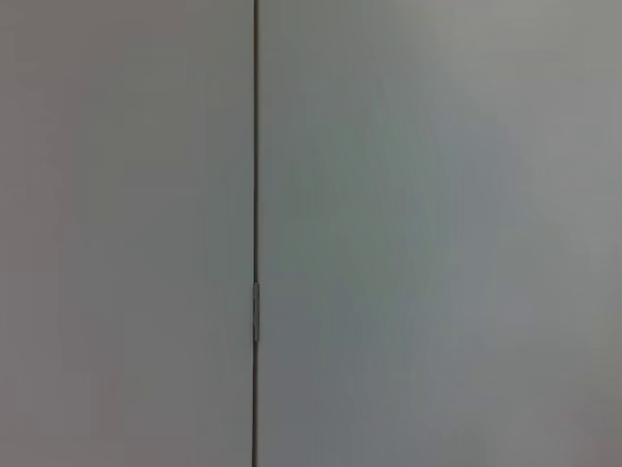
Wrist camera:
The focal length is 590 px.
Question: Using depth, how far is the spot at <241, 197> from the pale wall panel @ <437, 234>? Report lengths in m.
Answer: approx. 0.175 meters

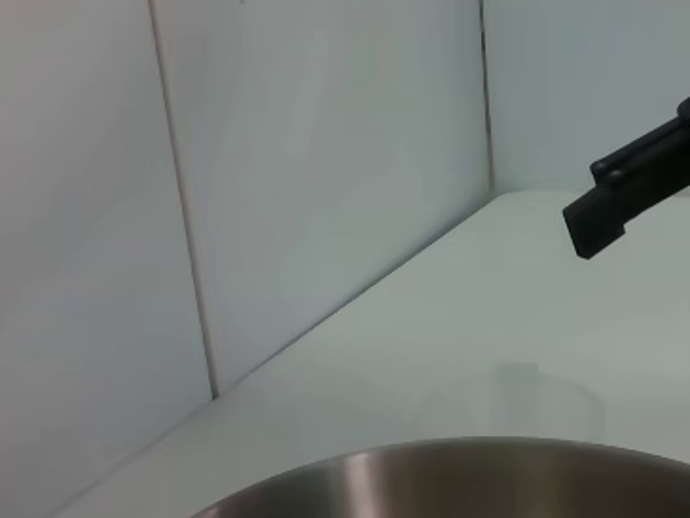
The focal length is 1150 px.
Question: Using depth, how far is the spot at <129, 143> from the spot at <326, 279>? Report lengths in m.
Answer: approx. 0.208 meters

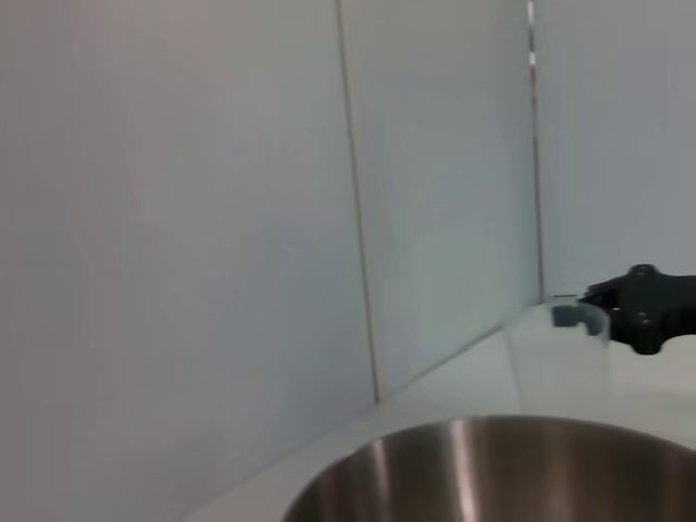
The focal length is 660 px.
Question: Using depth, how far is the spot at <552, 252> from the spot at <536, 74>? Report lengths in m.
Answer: approx. 0.242 meters

